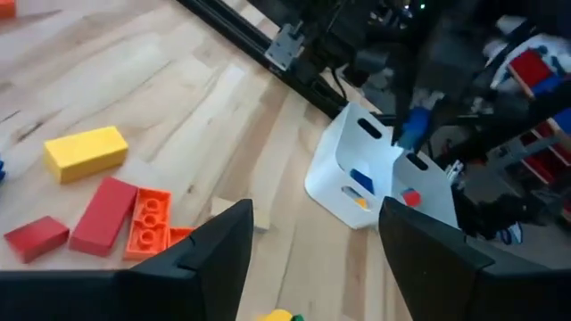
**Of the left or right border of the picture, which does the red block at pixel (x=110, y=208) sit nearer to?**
left

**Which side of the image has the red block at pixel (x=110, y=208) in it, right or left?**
left

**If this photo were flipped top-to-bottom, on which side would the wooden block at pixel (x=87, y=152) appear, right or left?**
left

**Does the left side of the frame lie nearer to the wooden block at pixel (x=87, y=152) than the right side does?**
yes

